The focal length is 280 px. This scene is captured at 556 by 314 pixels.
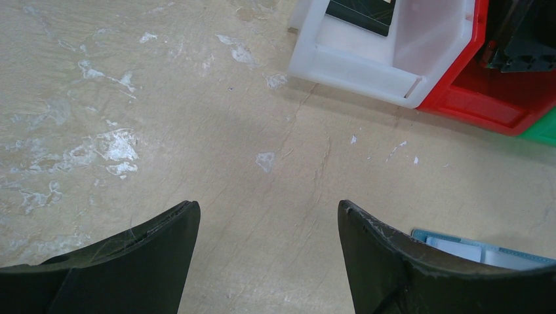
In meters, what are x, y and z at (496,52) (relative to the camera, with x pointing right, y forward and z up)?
(0.159, 0.206, 0.080)

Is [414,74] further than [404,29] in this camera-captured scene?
No

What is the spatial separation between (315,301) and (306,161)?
120 mm

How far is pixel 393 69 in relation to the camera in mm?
218

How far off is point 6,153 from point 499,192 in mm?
441

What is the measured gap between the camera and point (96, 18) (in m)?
0.208

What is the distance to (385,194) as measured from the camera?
26.5cm

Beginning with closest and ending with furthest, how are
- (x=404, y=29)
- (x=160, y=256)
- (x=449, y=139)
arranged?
(x=160, y=256), (x=404, y=29), (x=449, y=139)

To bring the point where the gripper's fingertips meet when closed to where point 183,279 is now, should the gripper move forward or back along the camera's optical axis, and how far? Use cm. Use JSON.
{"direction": "back", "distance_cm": 2.3}

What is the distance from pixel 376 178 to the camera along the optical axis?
263 millimetres

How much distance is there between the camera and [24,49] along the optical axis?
7.67 inches

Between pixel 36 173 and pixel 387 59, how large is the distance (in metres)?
0.302

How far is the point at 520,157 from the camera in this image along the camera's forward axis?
31.5cm

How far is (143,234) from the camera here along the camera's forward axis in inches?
3.68

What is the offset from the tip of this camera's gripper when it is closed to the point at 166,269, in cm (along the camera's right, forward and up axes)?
(-3.6, -4.4, -1.6)

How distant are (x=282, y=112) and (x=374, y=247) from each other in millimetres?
168

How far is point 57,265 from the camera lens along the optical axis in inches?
2.53

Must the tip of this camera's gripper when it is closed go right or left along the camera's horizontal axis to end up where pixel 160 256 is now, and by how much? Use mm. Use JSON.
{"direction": "left", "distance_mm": 36}

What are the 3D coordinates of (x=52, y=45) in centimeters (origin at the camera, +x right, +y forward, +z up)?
(-16.4, 19.9, 8.2)

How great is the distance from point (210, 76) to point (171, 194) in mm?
98

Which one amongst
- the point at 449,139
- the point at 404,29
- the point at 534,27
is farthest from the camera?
the point at 449,139

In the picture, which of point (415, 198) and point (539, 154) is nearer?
point (415, 198)

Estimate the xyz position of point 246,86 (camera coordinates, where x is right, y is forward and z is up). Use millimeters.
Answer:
(-30, 235, 62)

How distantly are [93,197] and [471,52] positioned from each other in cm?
29.3

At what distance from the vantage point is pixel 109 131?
0.676 feet

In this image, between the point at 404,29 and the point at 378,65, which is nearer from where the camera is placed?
the point at 378,65

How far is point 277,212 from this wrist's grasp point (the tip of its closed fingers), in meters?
0.090
